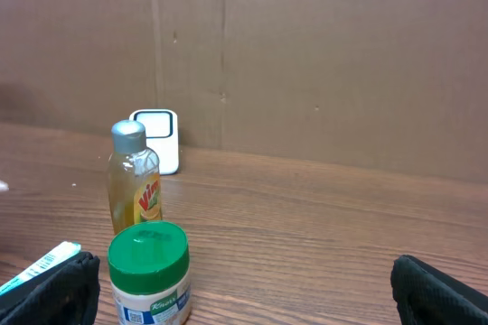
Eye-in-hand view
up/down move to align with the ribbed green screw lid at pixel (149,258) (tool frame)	9.8 centimeters down
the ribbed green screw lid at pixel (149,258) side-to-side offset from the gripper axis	8.3 centimeters to the left
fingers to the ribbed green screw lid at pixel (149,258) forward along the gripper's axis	10.9 centimeters
